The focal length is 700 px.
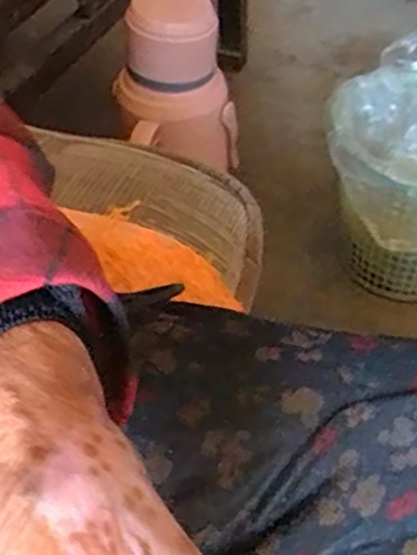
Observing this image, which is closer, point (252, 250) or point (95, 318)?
point (95, 318)

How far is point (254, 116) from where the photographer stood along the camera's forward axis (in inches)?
51.67

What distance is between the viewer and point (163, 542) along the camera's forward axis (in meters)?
0.160

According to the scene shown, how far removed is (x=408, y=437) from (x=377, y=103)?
0.704m

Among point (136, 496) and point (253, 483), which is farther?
point (253, 483)

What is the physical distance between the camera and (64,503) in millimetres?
151

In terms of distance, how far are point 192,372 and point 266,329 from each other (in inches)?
1.65

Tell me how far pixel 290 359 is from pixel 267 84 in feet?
3.845

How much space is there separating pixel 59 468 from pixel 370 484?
0.156 meters

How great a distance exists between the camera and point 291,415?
11.20 inches

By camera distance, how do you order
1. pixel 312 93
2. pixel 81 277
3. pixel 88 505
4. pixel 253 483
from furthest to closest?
pixel 312 93
pixel 253 483
pixel 81 277
pixel 88 505

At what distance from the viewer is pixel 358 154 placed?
771mm

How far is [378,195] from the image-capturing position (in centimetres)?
80.0

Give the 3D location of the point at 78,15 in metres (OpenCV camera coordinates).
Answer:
(-0.145, -0.293, 0.787)

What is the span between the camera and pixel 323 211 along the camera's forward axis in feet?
3.527

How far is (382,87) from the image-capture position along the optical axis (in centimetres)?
89.3

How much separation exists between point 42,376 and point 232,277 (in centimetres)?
29.4

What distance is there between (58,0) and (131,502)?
73.2 cm

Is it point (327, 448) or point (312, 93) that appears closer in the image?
point (327, 448)

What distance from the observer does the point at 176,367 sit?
11.72 inches

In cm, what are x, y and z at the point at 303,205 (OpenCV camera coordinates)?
(14.8, -11.3, 108.7)

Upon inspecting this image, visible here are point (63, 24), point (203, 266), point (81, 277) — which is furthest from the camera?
point (63, 24)

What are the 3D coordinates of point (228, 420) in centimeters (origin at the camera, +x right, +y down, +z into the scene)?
(0.8, 5.8, 28.3)
